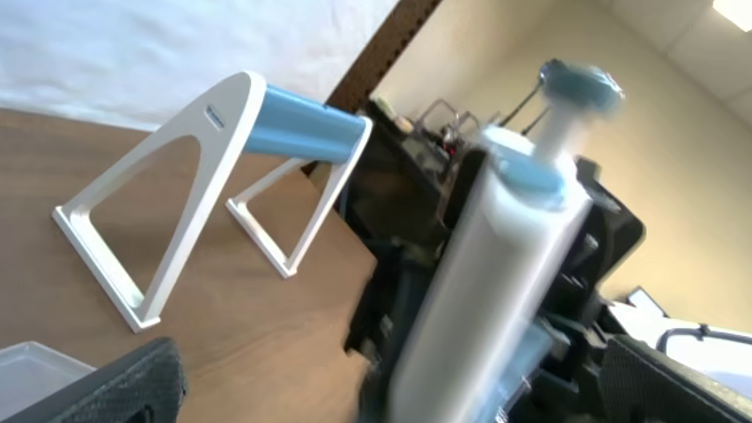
Operator: Taking x to grow rightward, would the offset dx = x_object - x_centre for the stand at <230, 162> be positive or negative? Answer in JSON.
Robot: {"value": "negative"}
Operator: The pipette at <498, 268> lands on which side, left or right, if the image is flipped side-to-side? Answer in JSON.
Robot: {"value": "left"}
